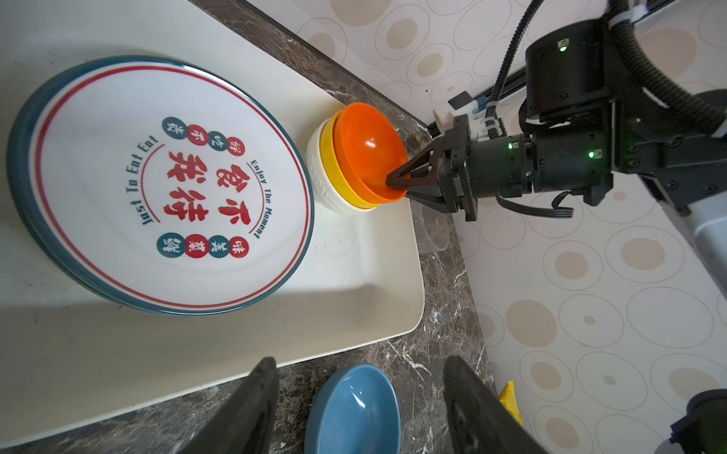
**Before approaching the plate located at (157, 174), how far must I move horizontally and vertically to be lined up (millimetres)? No need to be exact. Answer in JSON. Count right and up as positive.**
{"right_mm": -156, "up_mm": 33}

**fingertips to the plate located at (157, 174), forward component along the gripper's pointing direction only (millimetres)? No need to be exact. Answer in JSON.**
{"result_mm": 135}

**What's the left-right separation from the fingertips to the blue bowl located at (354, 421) (millimetres)? No need to be exact. Answer in JSON. Use signs: + is right.**
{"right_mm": -5}

